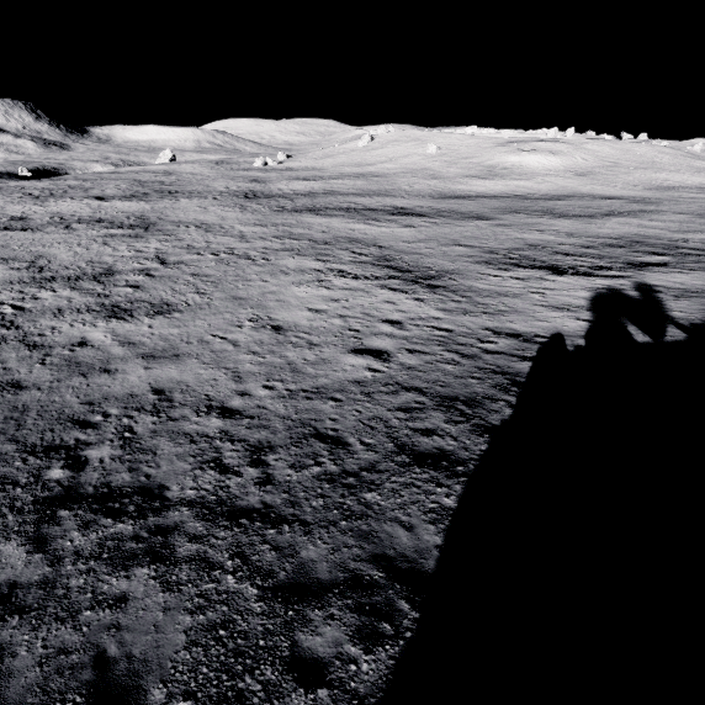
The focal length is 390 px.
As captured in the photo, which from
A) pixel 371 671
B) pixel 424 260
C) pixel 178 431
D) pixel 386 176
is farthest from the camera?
pixel 386 176

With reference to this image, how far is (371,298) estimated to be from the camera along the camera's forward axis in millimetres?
19868

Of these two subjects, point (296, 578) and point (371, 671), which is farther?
point (296, 578)

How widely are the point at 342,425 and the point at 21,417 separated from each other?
9.10 m

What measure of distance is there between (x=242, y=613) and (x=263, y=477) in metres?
3.13

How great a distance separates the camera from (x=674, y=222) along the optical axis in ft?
126

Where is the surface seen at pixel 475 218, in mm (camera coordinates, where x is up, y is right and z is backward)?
(14089, 12893, -40385)

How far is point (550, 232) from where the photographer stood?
1349 inches

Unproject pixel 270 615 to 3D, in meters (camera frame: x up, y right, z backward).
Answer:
(-3.83, -1.19, -5.97)

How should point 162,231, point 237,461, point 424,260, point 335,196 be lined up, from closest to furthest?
1. point 237,461
2. point 424,260
3. point 162,231
4. point 335,196

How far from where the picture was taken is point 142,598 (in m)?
6.47

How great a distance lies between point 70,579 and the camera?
6952 millimetres

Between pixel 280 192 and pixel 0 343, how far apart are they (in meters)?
50.7

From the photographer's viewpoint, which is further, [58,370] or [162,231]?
[162,231]

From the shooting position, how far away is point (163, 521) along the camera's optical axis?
802 cm

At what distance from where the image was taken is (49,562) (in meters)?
7.33

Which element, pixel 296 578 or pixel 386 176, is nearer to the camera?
pixel 296 578

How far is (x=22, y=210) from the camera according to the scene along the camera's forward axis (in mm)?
44846

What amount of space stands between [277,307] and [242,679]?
15.3m

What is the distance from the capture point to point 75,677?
549cm

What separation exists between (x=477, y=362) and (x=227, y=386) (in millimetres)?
8385

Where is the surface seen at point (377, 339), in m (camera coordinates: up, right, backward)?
(0.54, 1.02, -15.59)

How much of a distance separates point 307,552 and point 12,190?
77.7 m
